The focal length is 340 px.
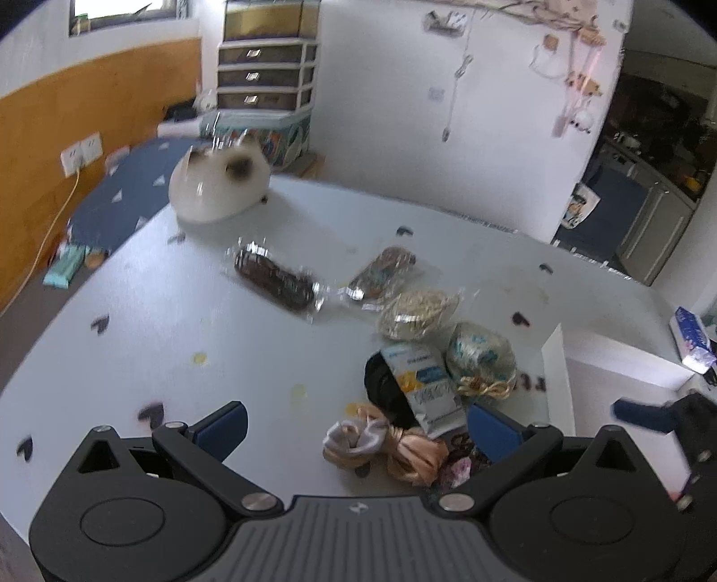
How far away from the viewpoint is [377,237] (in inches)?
19.61

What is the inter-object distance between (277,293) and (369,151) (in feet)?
3.717

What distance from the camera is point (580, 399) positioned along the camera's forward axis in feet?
1.095

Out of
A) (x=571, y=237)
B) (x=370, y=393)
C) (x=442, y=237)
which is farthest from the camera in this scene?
(x=571, y=237)

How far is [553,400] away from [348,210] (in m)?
0.426

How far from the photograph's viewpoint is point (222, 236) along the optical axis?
0.459 m

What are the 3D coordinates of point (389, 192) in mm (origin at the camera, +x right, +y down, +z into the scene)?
(138, -593, 1381)

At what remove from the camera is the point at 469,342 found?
0.316m

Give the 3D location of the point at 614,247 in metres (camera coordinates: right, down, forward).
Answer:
(1.306, -0.409, 1.298)

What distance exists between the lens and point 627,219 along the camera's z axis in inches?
45.58

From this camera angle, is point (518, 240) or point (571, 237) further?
point (571, 237)

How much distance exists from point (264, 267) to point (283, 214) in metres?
0.170

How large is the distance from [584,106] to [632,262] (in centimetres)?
163.5

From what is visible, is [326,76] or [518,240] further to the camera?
[326,76]

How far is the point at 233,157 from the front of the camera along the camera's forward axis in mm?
444

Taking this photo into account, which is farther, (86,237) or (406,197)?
(406,197)

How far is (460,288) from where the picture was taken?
44.4cm

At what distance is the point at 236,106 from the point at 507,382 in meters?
1.247

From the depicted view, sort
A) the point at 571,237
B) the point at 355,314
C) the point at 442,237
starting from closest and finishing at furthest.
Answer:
the point at 355,314
the point at 442,237
the point at 571,237

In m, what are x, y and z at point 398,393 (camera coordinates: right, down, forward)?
(0.035, 0.057, 0.282)

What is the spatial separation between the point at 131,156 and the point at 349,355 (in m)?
1.014

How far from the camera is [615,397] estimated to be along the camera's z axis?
339mm

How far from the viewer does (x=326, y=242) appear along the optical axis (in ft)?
1.559
